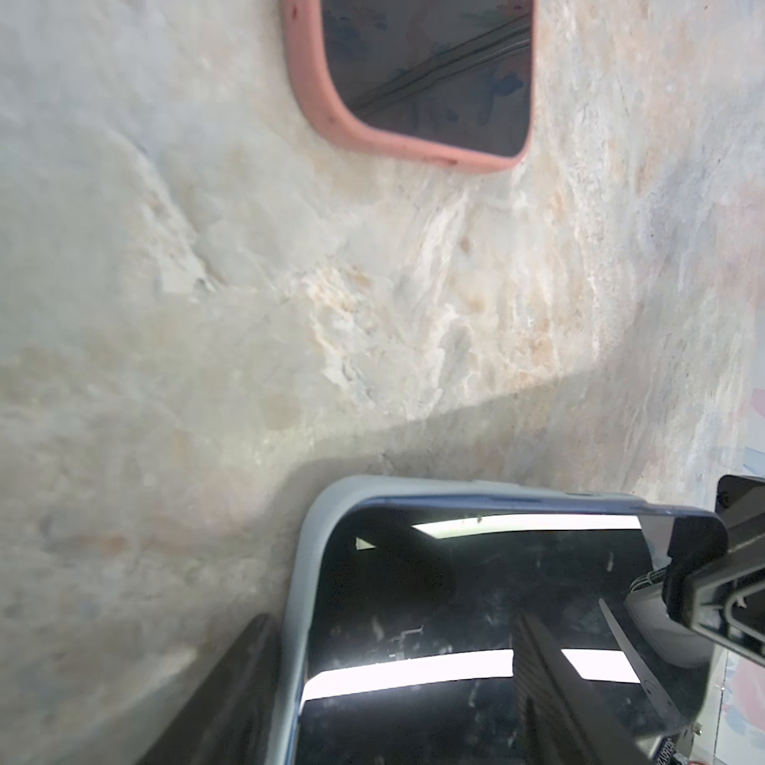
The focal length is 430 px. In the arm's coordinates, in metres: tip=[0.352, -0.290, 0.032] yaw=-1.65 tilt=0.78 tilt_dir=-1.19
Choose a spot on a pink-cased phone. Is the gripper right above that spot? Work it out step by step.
Pink-cased phone: at (324, 107)
Going straight down, the gripper lands at: (375, 626)
Offset right in the picture ≈ -0.008 m
Offset up in the picture ≈ 0.103 m
Picture right, in the arm's axes = (cos(yaw), sin(yaw)) = (cos(-1.65), sin(-1.65)) = (-0.079, -0.997)
Picture up, in the arm's axes = (-sin(yaw), cos(yaw)) = (0.997, -0.079)
Move = offset right * picture right + offset up * picture up = -0.008 * (-0.079, -0.997) + 0.103 * (0.997, -0.079) = (0.103, 0.000) m
Target = tip + move = (0.352, -0.290) + (0.103, 0.000) = (0.455, -0.290) m
Distance to move = sqrt(0.103^2 + 0.000^2) = 0.103 m
Lined up (within 0.02 m)? 0.103 >= 0.02, so no
